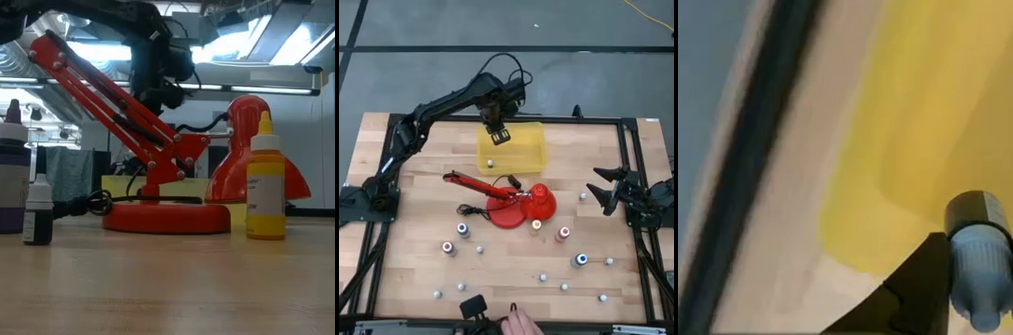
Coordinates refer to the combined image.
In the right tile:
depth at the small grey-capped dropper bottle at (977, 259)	0.089 m
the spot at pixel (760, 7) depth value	0.253 m
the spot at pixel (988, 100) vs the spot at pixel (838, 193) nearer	the spot at pixel (988, 100)
